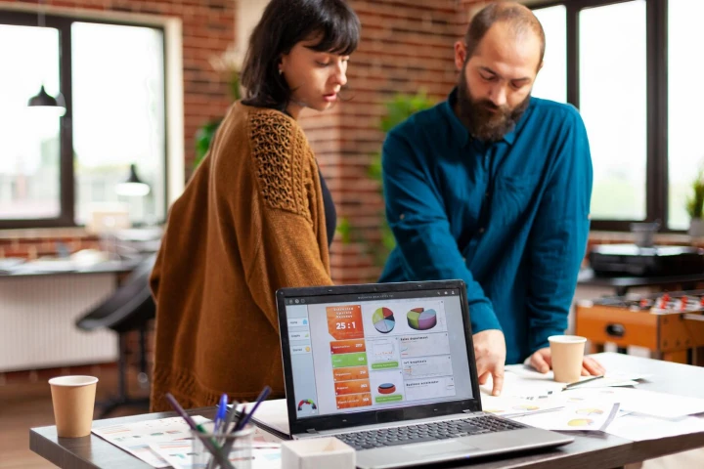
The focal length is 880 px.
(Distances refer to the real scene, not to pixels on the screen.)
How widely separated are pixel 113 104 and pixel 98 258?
1.35 m

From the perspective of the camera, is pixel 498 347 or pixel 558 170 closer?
pixel 498 347

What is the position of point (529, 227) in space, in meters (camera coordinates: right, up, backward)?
(0.43, 0.02, -2.10)

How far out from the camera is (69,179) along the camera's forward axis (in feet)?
20.9

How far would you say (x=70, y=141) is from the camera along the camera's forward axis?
6.32 metres

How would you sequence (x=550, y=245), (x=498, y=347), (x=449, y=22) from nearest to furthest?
1. (x=498, y=347)
2. (x=550, y=245)
3. (x=449, y=22)

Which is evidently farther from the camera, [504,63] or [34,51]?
[34,51]

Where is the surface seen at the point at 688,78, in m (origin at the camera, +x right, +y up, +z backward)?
(1.91, 0.88, -4.97)

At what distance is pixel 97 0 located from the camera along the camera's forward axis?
20.5 ft

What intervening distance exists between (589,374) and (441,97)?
4279 mm

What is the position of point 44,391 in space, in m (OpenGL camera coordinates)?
(-2.04, -1.04, -5.82)

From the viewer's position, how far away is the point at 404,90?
5.72 meters

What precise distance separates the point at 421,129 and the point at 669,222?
133 inches

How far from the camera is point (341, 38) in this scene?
5.95 feet

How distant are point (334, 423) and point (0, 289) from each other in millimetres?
5095

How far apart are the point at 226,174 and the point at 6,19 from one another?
5.01 metres

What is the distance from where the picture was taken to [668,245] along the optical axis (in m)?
4.89

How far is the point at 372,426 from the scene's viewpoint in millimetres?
1392

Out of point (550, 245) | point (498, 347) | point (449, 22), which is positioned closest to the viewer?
point (498, 347)

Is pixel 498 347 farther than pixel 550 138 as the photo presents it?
No

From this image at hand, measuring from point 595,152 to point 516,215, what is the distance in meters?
3.64

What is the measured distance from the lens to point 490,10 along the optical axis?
77.6 inches

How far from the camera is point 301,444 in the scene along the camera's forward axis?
1.18 m
